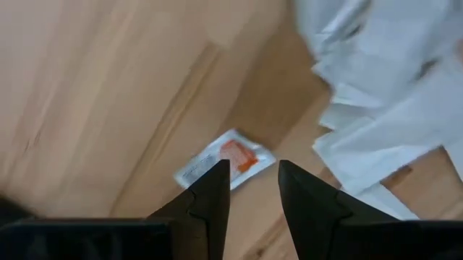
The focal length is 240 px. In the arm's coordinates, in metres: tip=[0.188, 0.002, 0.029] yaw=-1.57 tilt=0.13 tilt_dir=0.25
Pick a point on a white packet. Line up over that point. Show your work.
White packet: at (251, 158)
Going straight down, the gripper lands at: (252, 150)
Gap right in the picture: about -0.001 m
Gap up in the picture: about -0.006 m
Picture right, in the arm's axes = (cos(yaw), sin(yaw)) = (cos(-1.57), sin(-1.57)) = (0.001, -1.000)
Picture up, in the arm's axes = (-sin(yaw), cos(yaw)) = (1.000, 0.001)
Move = gap right * picture right + gap up * picture up = -0.001 * (0.001, -1.000) + (-0.006) * (1.000, 0.001) = (-0.006, 0.001) m
Goal = tip + move = (0.188, 0.002) + (-0.006, 0.001) = (0.182, 0.003) m
Distance to move = sqrt((-0.006)^2 + 0.001^2) = 0.006 m
Lined up to begin with (within 0.02 m)? 0.006 < 0.02, so yes
